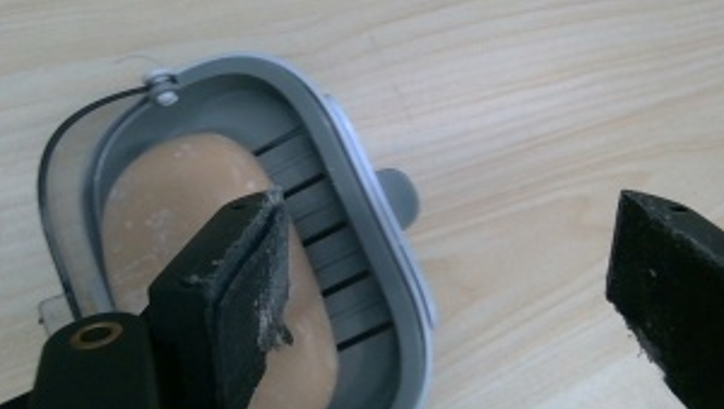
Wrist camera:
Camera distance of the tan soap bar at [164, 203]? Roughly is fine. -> 147 mm.
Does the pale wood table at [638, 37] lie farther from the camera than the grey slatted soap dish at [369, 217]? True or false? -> True.
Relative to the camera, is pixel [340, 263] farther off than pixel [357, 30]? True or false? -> False.
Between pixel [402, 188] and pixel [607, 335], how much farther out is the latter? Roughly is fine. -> 67 mm.
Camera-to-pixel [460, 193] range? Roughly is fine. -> 224 mm.
